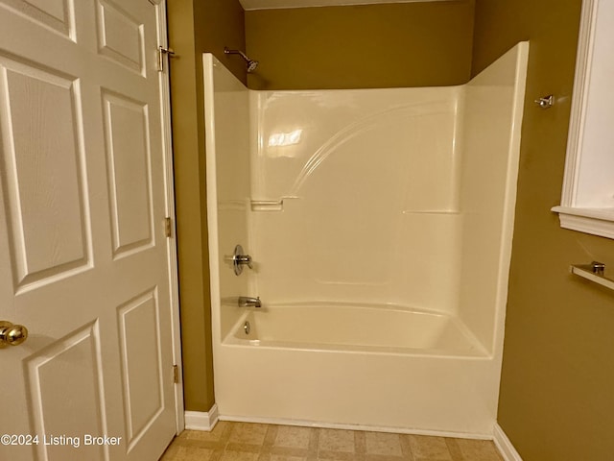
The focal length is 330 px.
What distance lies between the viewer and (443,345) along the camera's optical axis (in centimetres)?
207

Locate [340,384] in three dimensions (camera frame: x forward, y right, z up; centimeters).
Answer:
(174, 17, -80)

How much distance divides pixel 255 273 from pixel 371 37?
5.98 feet

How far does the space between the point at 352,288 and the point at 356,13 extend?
1.89 metres

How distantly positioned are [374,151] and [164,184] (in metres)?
1.41

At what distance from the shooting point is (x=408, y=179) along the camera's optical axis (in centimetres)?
231

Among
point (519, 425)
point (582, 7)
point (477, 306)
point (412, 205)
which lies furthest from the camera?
point (412, 205)

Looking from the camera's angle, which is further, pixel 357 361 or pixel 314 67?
pixel 314 67

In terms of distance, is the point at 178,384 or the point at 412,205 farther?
the point at 412,205

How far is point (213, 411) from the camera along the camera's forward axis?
1.81m

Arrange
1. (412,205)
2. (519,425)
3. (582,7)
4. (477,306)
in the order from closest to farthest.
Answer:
(582,7)
(519,425)
(477,306)
(412,205)

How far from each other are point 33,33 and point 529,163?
180cm

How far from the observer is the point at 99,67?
3.70 ft

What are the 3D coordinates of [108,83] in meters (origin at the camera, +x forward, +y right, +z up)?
(1.17, -0.69, 0.52)

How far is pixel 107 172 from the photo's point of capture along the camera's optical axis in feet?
3.91

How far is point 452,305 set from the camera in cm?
226

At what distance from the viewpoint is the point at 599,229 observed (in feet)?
3.37

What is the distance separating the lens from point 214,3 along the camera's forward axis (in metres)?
1.76

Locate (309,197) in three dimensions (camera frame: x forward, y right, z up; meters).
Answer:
(2.39, 0.02, 0.24)

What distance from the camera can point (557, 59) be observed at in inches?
49.5

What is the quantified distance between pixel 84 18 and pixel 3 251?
0.76 metres

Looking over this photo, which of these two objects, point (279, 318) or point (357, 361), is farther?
point (279, 318)

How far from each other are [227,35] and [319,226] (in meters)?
1.33
